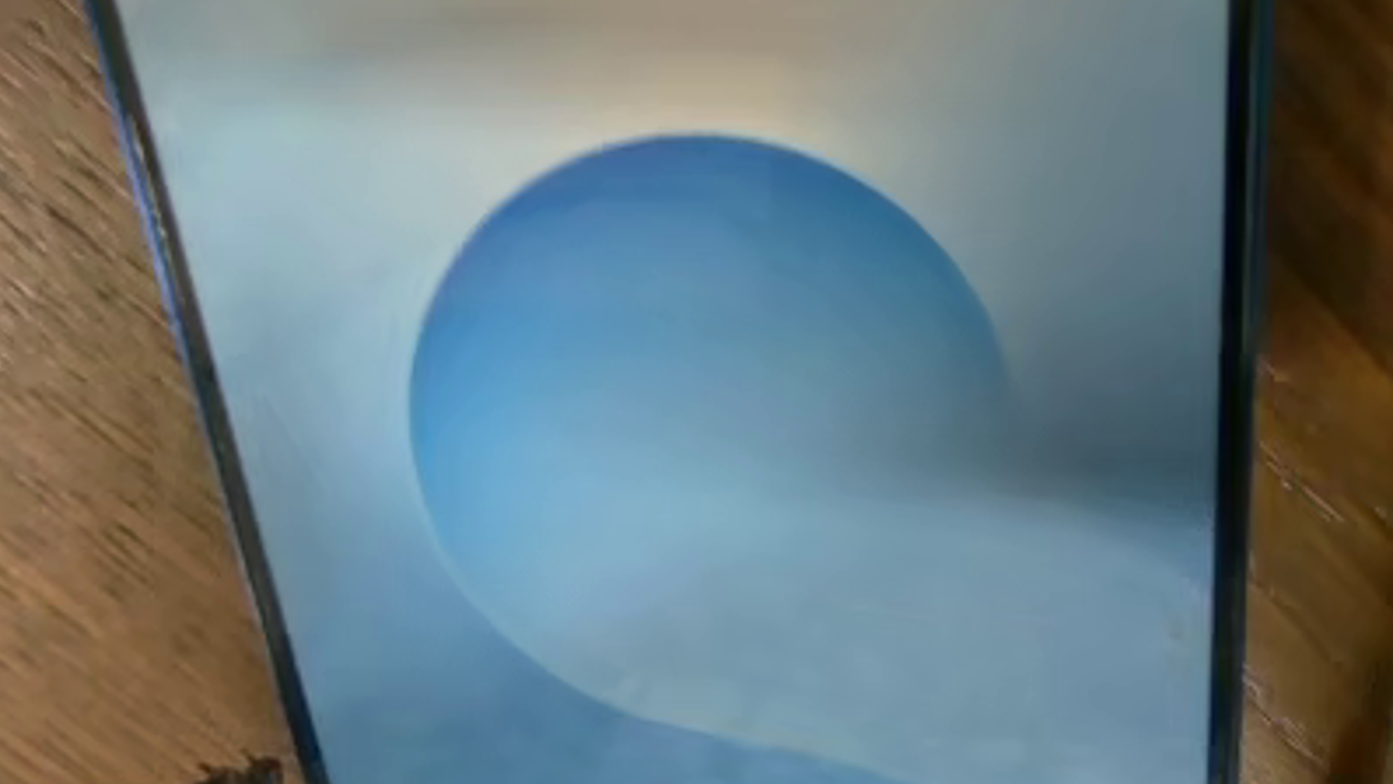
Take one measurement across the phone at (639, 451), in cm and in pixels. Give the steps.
Physical size: about 8.4 cm
Endpoints: (215, 451), (1247, 451)
Apparent size = 1247 - 215 = 1032 px
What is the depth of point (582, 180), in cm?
8.3
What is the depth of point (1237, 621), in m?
0.094
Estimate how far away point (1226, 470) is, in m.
0.090
